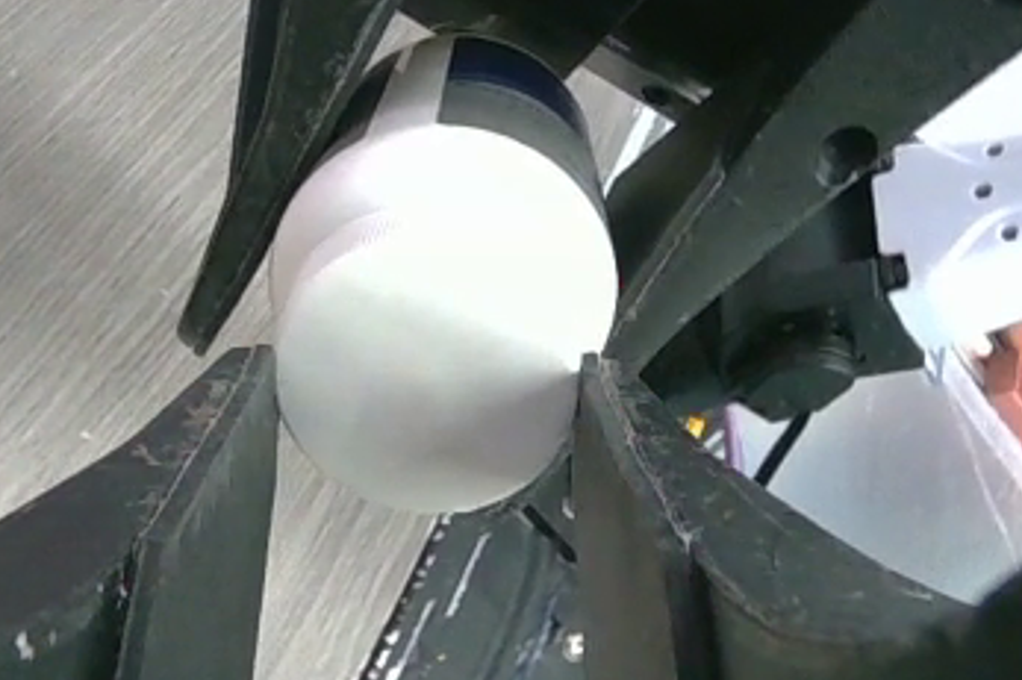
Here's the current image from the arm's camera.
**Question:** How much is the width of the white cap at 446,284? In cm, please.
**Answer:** 5 centimeters

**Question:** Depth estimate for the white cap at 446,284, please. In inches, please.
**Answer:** 5 inches

